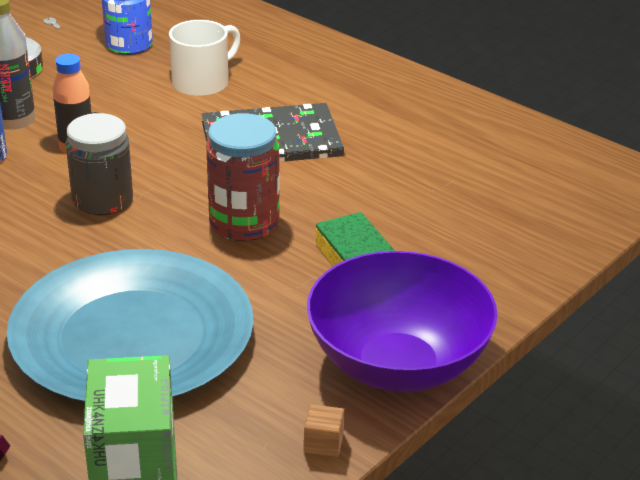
the bowl at (401,319) width = 0.19 meters
further back: the mug at (201,56) or the bowl at (401,319) = The mug
object width the block at (324,430) = 0.04 meters
the mug at (201,56) breadth = 0.09 meters
range to the plate at (130,318) = 1.47 meters
